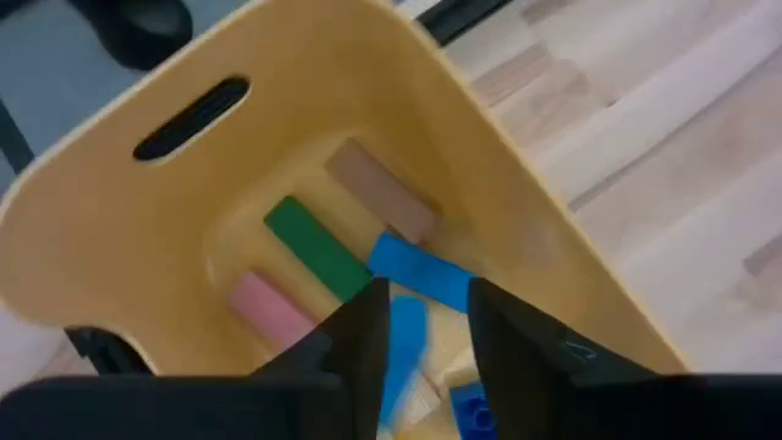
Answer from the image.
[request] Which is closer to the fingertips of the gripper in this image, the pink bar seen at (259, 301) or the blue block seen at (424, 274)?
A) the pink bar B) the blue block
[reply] B)
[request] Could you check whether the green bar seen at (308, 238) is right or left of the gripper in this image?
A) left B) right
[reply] A)
